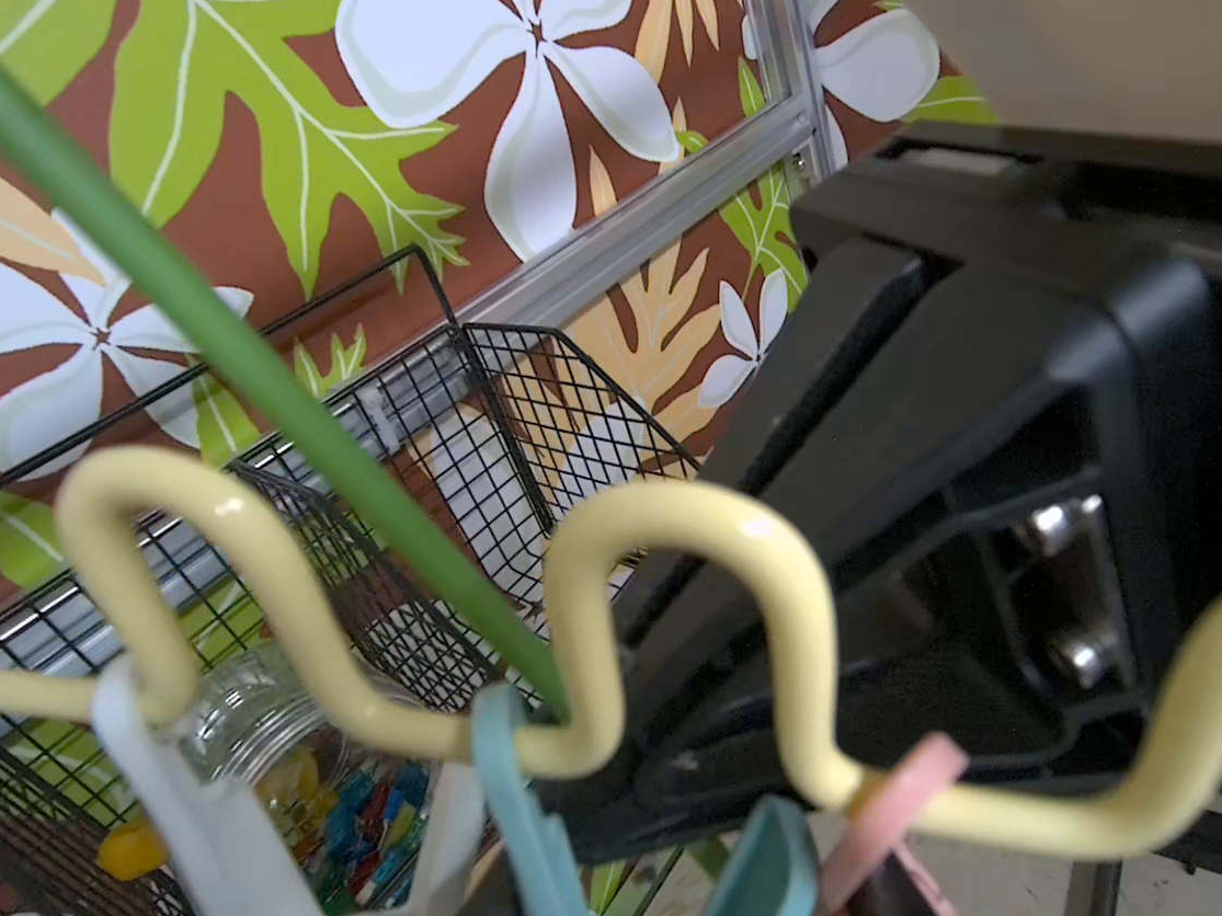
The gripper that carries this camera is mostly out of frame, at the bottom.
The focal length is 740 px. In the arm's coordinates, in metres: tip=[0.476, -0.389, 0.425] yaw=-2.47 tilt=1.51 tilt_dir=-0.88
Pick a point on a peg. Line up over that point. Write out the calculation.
Peg: at (546, 877)
Where the gripper would land: (702, 881)
Offset right in the picture ≈ -0.012 m
Offset up in the picture ≈ -0.010 m
Picture right, in the arm's axes = (cos(yaw), sin(yaw)) = (cos(-2.47), sin(-2.47)) = (-0.783, -0.622)
Picture up, in the arm's axes = (-sin(yaw), cos(yaw)) = (0.622, -0.783)
Move = offset right × picture right + offset up × picture up = -0.012 × (-0.783, -0.622) + (-0.010) × (0.622, -0.783) = (0.003, 0.015) m
Target = tip + move = (0.476, -0.389) + (0.003, 0.015) = (0.479, -0.374) m
Length of the move = √(0.003² + 0.015²) = 0.015 m
Lined up already (within 0.02 m)? 0.015 < 0.02, so yes
